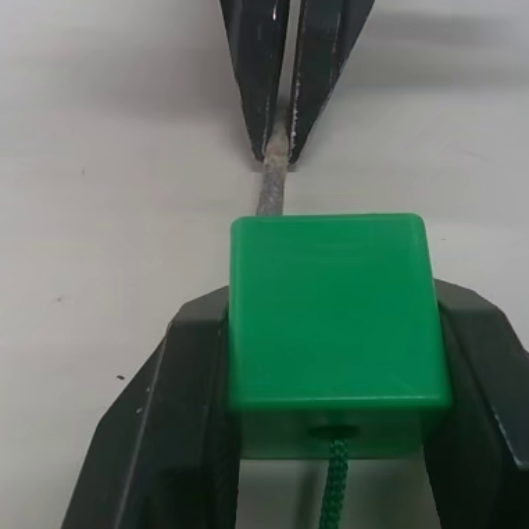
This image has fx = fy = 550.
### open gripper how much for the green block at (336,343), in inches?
1.1

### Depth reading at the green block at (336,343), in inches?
2.8

